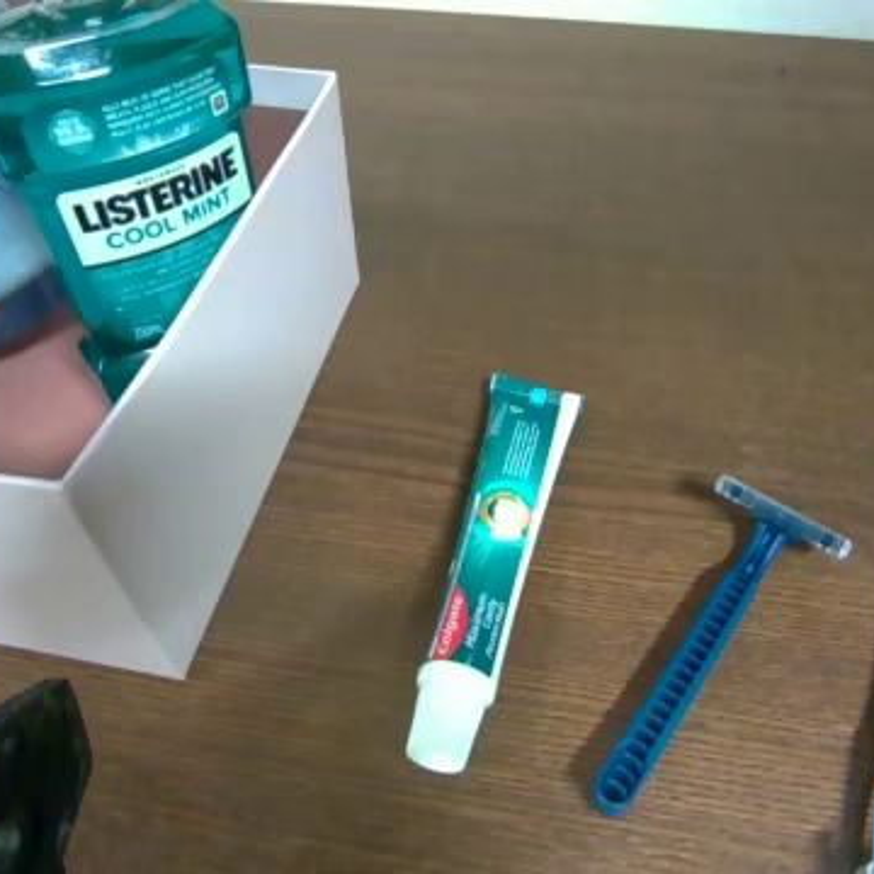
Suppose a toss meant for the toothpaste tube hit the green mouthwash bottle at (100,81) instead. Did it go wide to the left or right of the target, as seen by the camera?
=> left
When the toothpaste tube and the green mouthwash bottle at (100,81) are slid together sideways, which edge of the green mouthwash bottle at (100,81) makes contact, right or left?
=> right
